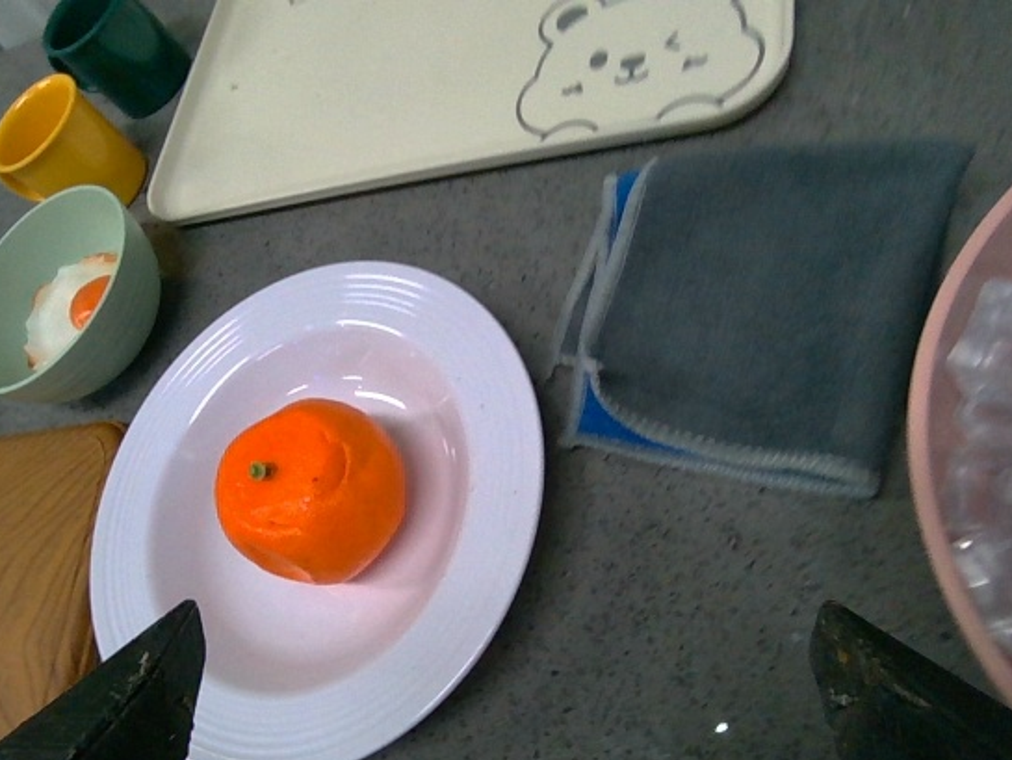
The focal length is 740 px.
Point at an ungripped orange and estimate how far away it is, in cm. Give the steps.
Pixel: (311, 502)
Edges: (248, 556), (378, 426)
Size in the image = √((378 − 248)² + (556 − 426)²) = 184 px
Real size ≈ 7.1 cm
Depth = focal length × real size ÷ size in the image = 740 × 7.1 ÷ 184 = 28.6 cm
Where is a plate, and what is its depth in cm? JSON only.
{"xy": [324, 673], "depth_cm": 28.0}
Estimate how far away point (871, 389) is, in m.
0.24
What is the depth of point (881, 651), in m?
0.09
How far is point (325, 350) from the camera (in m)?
0.35
